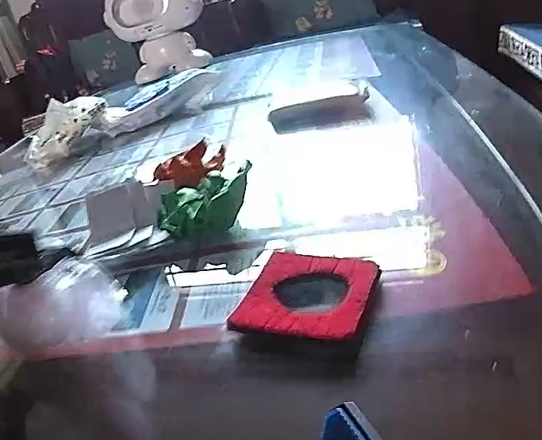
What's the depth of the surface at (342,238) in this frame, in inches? 11.4 inches
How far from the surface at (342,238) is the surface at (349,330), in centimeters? 9.5 centimeters
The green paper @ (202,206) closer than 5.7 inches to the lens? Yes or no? no
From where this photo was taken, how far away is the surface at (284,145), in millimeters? 469 millimeters
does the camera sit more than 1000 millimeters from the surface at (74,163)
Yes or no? no
